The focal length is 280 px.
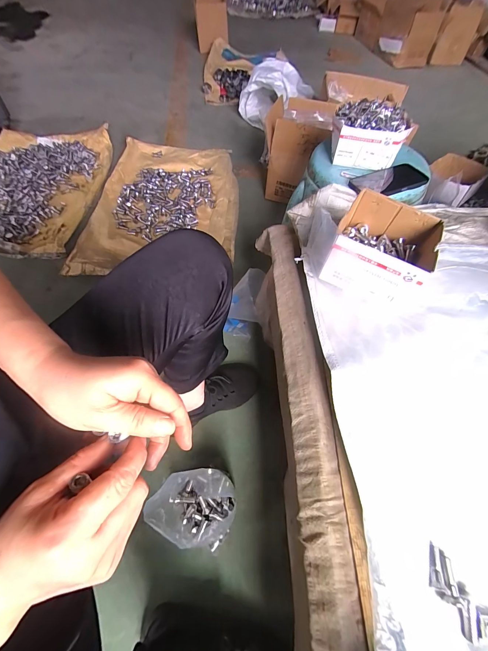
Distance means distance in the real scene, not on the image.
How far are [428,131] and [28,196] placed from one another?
72.39 inches

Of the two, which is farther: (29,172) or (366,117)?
(29,172)

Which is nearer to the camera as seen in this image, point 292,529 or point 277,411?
point 292,529

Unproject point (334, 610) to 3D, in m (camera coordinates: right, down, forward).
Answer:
(0.089, 0.277, 0.275)

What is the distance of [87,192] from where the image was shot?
1.118m

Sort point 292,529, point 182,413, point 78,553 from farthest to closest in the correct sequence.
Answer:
point 292,529 → point 182,413 → point 78,553

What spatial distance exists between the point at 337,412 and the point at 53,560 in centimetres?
28.8

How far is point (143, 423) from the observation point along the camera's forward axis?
0.212m

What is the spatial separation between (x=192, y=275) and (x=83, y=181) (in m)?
1.127

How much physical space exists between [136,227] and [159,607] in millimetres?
1016

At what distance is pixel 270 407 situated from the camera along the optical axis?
660 mm

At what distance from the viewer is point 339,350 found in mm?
370

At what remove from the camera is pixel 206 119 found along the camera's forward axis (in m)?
1.563

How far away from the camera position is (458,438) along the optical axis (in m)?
0.345

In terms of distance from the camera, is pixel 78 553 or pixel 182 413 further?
pixel 182 413

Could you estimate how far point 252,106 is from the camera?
58.42 inches

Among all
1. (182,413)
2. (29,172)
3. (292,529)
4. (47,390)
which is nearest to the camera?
(47,390)

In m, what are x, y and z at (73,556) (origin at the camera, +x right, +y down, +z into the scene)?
(-0.097, 0.132, 0.163)

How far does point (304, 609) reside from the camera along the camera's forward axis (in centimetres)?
41.4

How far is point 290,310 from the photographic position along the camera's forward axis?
45.4cm

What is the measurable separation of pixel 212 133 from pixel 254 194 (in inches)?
28.43

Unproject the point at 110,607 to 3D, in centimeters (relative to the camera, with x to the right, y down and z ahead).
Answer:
(-22.8, 48.2, 49.0)

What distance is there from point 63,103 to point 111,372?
2184 mm
